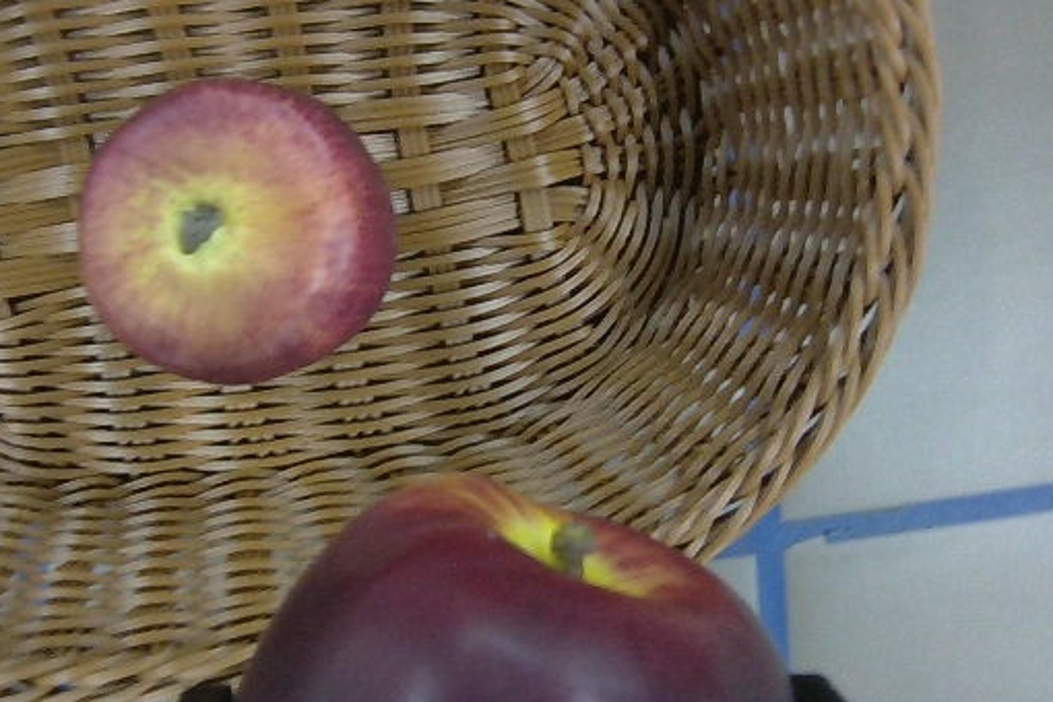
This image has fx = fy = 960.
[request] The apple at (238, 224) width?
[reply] 7.3 centimetres.
